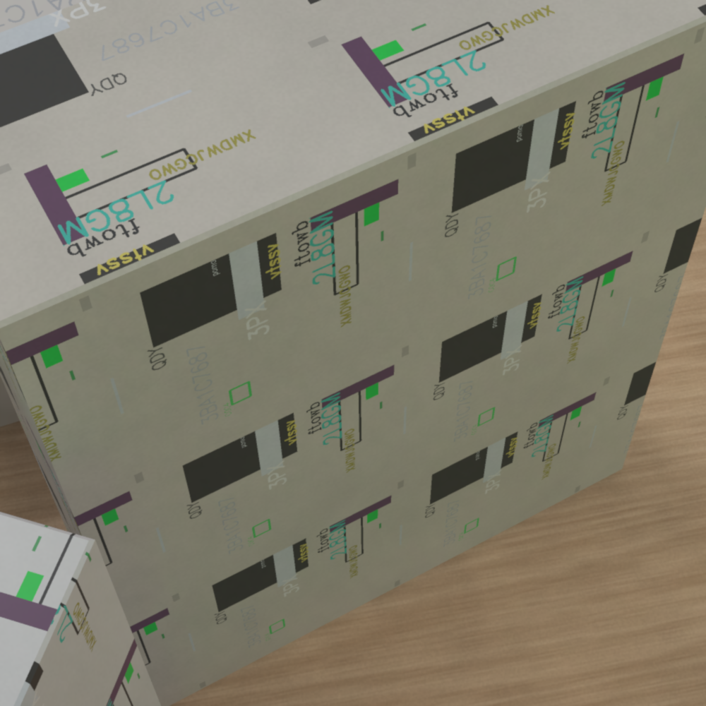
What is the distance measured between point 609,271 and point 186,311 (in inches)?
4.59

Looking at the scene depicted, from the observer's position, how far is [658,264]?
1.104ft

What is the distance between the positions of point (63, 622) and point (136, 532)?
55 millimetres

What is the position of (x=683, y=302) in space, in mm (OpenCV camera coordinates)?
(111, -17, 470)

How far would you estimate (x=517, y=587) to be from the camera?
416mm

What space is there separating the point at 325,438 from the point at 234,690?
0.379 feet

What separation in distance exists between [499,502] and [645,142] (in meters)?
0.146

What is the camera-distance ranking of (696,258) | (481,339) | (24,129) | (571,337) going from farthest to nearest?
1. (696,258)
2. (571,337)
3. (481,339)
4. (24,129)

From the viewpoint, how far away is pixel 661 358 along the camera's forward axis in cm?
45.8

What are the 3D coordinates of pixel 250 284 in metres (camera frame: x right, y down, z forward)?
(-0.019, -0.013, 0.257)

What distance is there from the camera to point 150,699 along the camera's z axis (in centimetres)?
32.8

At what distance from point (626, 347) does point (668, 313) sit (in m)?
0.014

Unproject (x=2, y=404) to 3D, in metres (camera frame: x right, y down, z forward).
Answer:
(-0.110, 0.016, 0.437)

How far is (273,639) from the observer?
0.399m

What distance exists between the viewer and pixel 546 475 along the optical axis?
40.7 cm

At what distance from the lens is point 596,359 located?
0.362 metres

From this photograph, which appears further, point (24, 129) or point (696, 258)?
point (696, 258)

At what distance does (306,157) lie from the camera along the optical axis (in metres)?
0.248

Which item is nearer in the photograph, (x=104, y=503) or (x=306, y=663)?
(x=104, y=503)

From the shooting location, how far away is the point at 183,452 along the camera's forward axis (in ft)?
0.957

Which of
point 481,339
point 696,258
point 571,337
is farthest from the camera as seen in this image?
point 696,258

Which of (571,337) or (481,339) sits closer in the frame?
(481,339)

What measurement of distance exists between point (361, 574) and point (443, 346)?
0.104 metres
